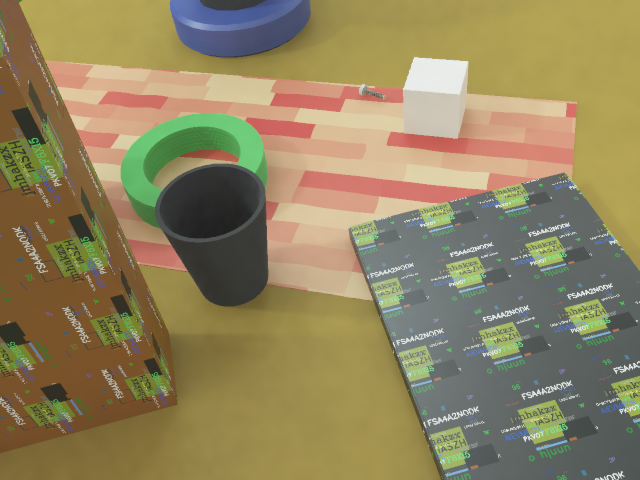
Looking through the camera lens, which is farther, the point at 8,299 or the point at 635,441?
the point at 635,441

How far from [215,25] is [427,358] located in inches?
15.42

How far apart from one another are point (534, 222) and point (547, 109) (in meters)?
0.141

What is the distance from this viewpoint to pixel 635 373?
39.2 centimetres

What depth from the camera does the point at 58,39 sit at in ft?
2.397

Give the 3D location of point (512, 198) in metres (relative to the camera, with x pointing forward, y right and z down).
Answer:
(0.493, 0.135, -0.029)

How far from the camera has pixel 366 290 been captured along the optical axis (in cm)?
46.6

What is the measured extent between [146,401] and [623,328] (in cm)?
28.3

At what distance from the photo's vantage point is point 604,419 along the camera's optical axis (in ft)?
1.233

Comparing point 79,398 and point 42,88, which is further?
point 79,398

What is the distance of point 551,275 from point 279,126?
262 mm

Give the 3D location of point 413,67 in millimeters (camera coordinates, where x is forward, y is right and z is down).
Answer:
(556, 74, -137)

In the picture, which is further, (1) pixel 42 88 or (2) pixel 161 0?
(2) pixel 161 0

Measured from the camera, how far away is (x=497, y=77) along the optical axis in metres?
0.609

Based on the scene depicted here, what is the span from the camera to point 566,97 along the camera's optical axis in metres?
0.581

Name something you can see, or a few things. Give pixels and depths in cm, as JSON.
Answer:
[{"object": "block", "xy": [435, 97], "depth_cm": 53.5}]

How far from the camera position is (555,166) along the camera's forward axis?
0.526 meters

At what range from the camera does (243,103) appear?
620 millimetres
